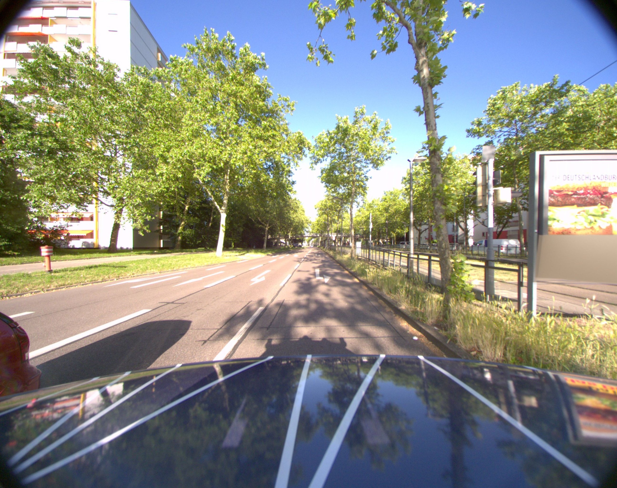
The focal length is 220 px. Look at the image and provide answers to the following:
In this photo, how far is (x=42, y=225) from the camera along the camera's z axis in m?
14.8

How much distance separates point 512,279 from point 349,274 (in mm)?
7445

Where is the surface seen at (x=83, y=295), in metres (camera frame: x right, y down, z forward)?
(-8.41, 1.80, 8.06)

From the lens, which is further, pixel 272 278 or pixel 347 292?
pixel 272 278

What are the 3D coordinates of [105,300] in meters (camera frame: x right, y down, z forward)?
(-6.81, 1.79, 7.23)

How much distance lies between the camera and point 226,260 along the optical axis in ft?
68.3

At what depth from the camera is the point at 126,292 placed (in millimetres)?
8509

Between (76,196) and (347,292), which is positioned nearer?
(347,292)

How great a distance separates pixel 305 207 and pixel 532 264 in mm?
63959

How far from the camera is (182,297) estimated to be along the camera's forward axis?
7378 millimetres

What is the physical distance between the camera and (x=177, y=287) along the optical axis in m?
9.39

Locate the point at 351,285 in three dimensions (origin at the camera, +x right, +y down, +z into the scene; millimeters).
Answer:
(1645, 1529, 8592)

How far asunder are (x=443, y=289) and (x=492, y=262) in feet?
8.00

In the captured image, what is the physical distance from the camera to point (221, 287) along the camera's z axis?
917 cm

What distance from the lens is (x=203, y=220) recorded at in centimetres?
3916

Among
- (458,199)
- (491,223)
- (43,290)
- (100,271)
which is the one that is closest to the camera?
(458,199)

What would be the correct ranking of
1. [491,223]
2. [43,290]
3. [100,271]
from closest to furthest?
[491,223], [43,290], [100,271]

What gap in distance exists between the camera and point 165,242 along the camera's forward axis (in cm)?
4252

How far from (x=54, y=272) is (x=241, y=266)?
975cm

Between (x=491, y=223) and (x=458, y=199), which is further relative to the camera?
(x=491, y=223)

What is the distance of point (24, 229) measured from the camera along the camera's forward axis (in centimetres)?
1412

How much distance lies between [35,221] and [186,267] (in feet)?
33.1

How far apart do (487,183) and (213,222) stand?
40.8m
